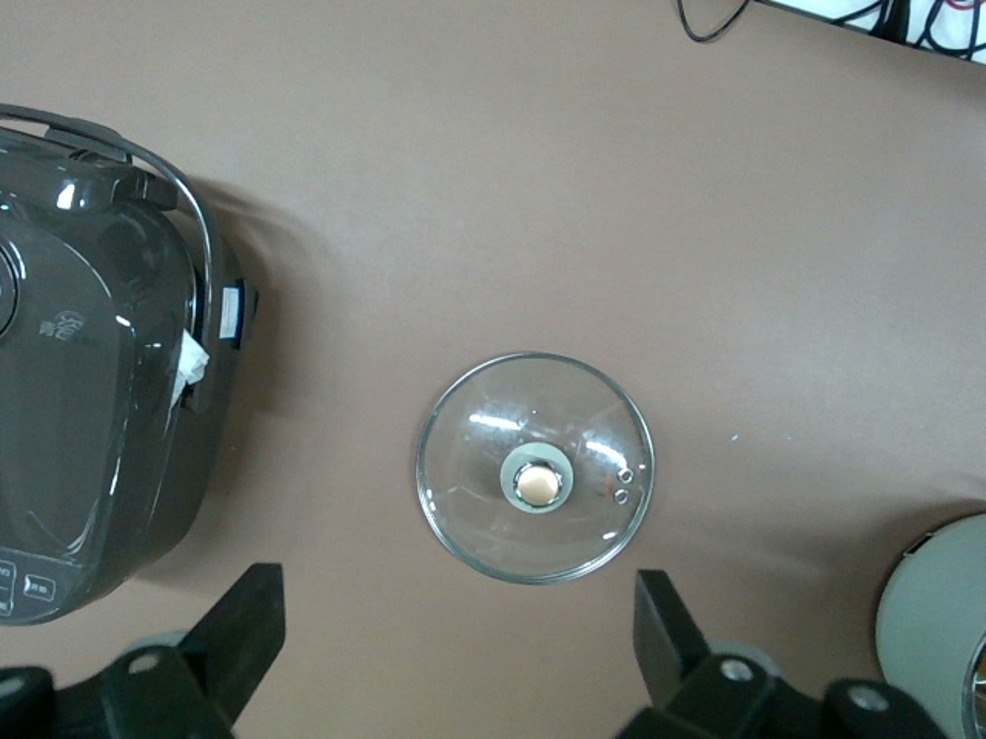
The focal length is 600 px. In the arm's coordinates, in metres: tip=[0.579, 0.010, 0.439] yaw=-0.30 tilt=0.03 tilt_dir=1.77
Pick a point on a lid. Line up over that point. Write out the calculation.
Lid: at (535, 450)
Spot straight below the gripper: (495, 412)
Error right in the picture ≈ 0.039 m
Error up in the picture ≈ -0.035 m
Picture right, in the arm's axes = (cos(yaw), sin(yaw)) = (cos(-0.30), sin(-0.30)) = (0.955, -0.296)
Picture up, in the arm's axes = (-sin(yaw), cos(yaw)) = (0.296, 0.955)
Move = error right * picture right + error up * picture up = 0.039 * (0.955, -0.296) + (-0.035) * (0.296, 0.955) = (0.027, -0.045) m
Target = tip + move = (0.579, 0.010) + (0.027, -0.045) = (0.606, -0.035) m
Distance to move = sqrt(0.027^2 + (-0.045)^2) = 0.052 m
Lined up to begin with (within 0.02 m)? 0.052 >= 0.02, so no
